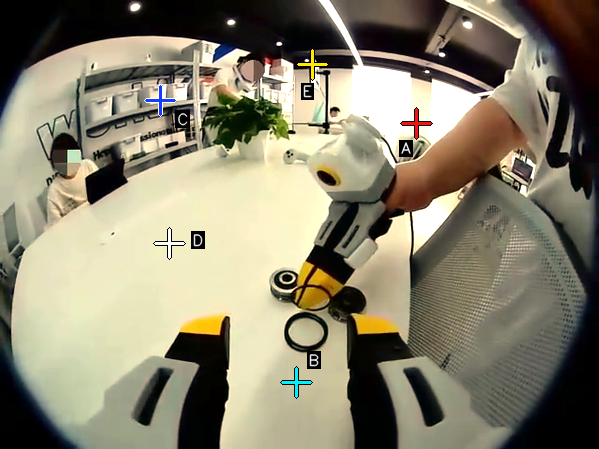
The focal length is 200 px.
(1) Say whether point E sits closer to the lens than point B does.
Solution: No.
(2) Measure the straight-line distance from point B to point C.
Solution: 245.0 centimetres.
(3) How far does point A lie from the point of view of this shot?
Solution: 383.5 centimetres.
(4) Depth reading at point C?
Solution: 141.0 centimetres.
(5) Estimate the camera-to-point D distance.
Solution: 31.2 centimetres.
